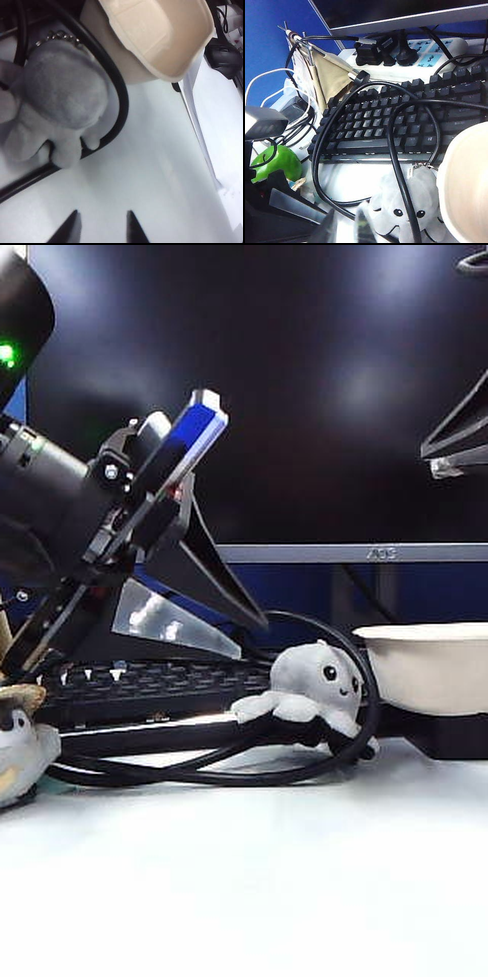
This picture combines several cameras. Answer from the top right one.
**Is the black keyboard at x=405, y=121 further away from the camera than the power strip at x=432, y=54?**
no

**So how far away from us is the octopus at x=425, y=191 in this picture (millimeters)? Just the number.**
218

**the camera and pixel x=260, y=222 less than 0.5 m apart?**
yes

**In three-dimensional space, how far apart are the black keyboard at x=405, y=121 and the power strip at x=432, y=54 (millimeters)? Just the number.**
160

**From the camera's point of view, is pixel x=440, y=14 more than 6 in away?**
yes

